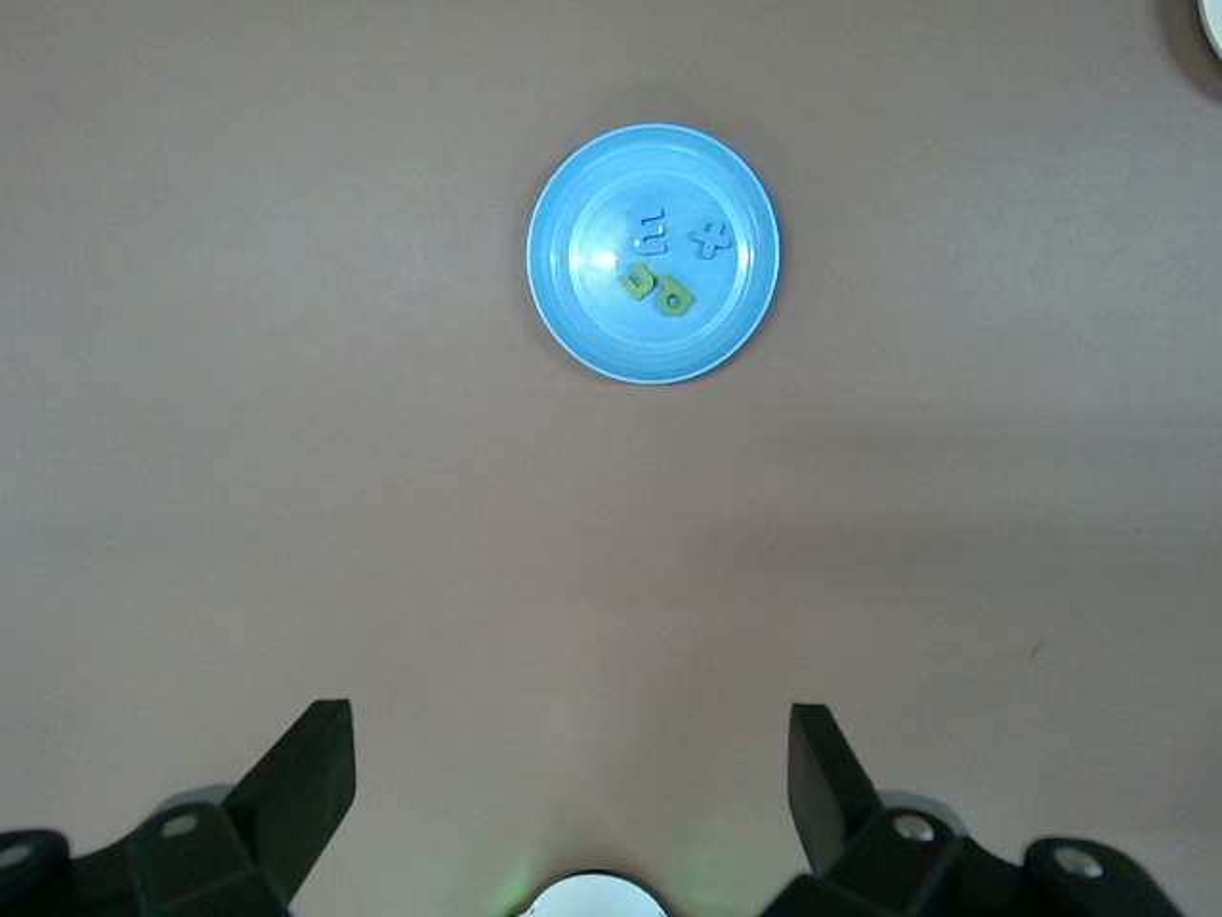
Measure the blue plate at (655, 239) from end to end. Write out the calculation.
Physical span ≈ 19.9 cm
Edges: (653, 125), (653, 383)
Span in pixels = 383 - 125 = 258 px
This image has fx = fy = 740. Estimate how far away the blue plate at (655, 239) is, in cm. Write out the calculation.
Distance from the camera = focal length * physical span / span in pixels = 740 * 19.9 / 258 = 57.1 cm
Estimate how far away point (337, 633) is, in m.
0.68
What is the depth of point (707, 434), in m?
0.63
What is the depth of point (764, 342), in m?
0.61
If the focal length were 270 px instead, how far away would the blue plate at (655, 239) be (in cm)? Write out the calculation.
Distance from the camera = focal length * physical span / span in pixels = 270 * 19.9 / 258 = 20.8 cm
